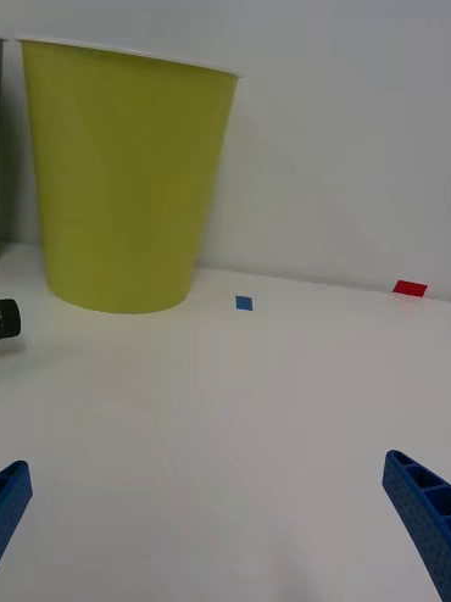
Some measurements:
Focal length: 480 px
Query: From the viewpoint of this shot, is the light green bin at pixel x=127, y=178 under 20 centimetres away?
[1] Yes
[2] No
Result: [2]
Query: Ranking the point at x=384, y=163 and the point at x=152, y=210 by distance from the camera, which comes out farther?
[1] the point at x=152, y=210
[2] the point at x=384, y=163
Result: [2]
Query: which is nearer, the point at x=149, y=569 or the point at x=98, y=43
[1] the point at x=149, y=569
[2] the point at x=98, y=43
Result: [1]
Query: please estimate depth for the point at x=315, y=552
[1] 11.2 centimetres
[2] 16.9 centimetres
[3] 38.2 centimetres
[4] 25.4 centimetres
Result: [4]
Query: Estimate how far from the lens the point at x=168, y=29 is.
[1] 51.8 centimetres
[2] 20.5 centimetres
[3] 32.6 centimetres
Result: [1]
Query: I want to know how far the point at x=382, y=368 is from the camera.
[1] 98.5 centimetres
[2] 46.5 centimetres
Result: [2]
